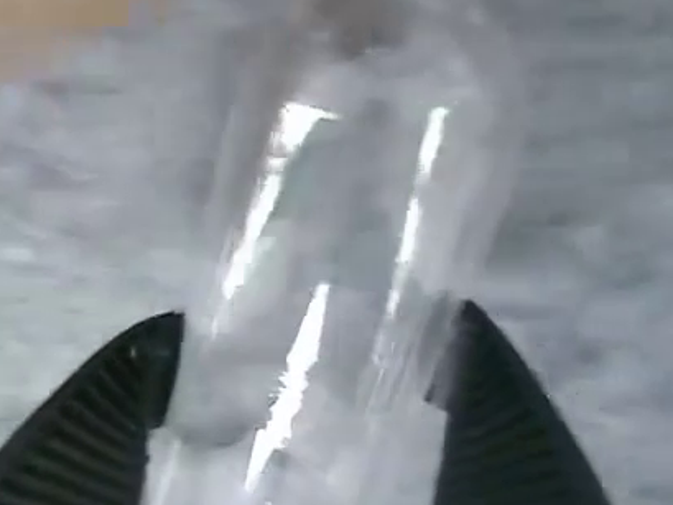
distance camera to point (104, 79) (metres) ... 0.131
camera depth of point (155, 393) (metres) ... 0.110
camera range to point (176, 288) (metres) ... 0.142
point (198, 165) / point (155, 393) distance (metres) ... 0.044
